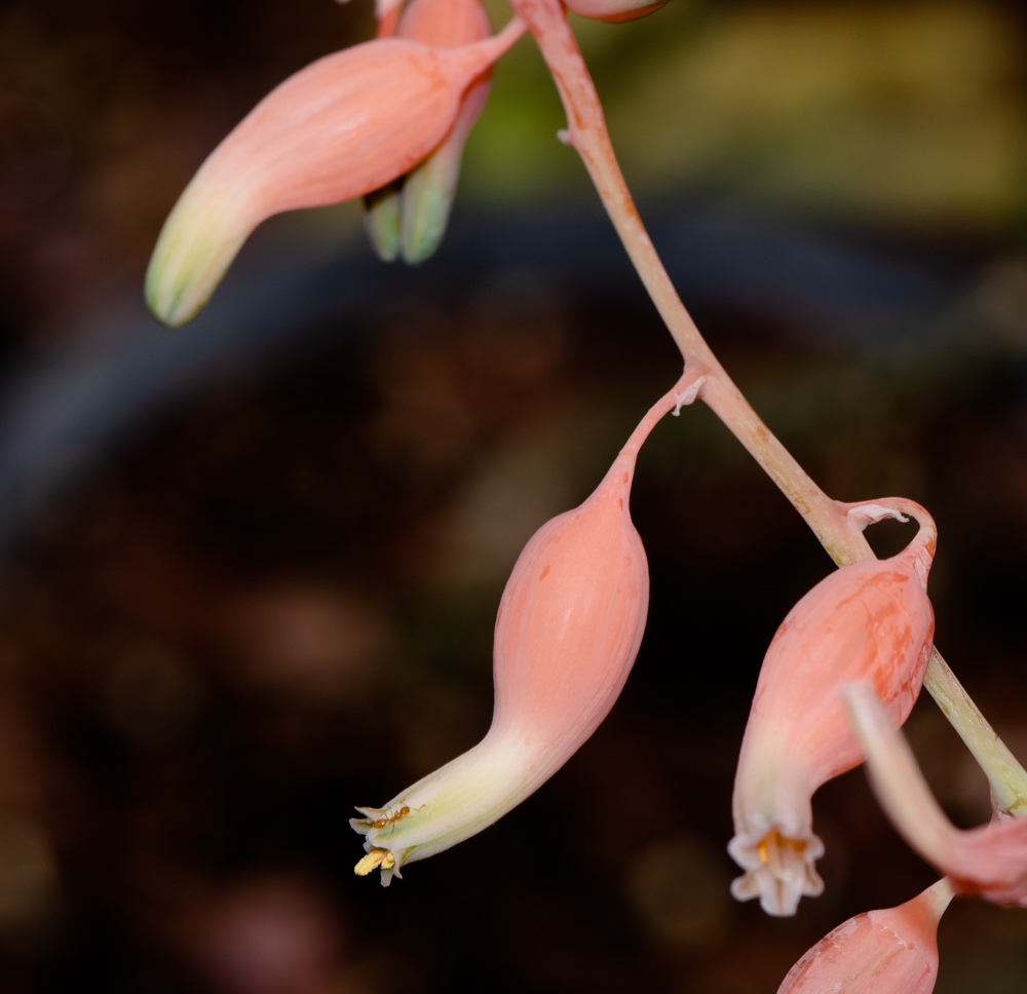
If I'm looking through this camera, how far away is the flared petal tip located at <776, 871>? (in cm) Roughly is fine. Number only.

8

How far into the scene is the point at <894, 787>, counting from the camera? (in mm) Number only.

73

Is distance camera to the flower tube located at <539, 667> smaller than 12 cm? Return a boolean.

true

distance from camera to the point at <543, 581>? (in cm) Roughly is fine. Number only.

9

